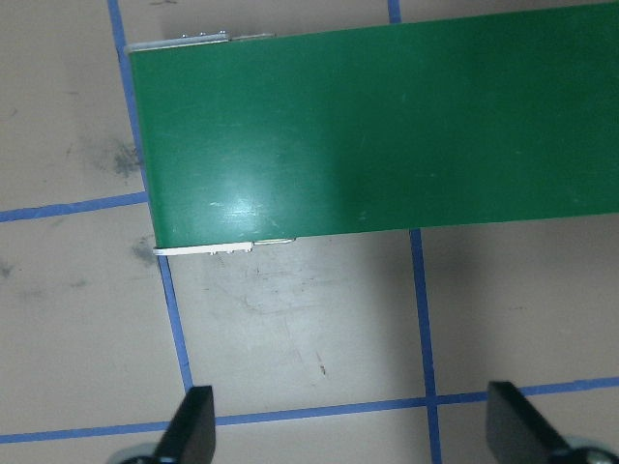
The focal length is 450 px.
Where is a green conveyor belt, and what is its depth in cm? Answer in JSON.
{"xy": [387, 126], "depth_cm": 33.7}
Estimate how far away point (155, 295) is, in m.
0.44
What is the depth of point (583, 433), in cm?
44.4
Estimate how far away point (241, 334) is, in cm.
44.3
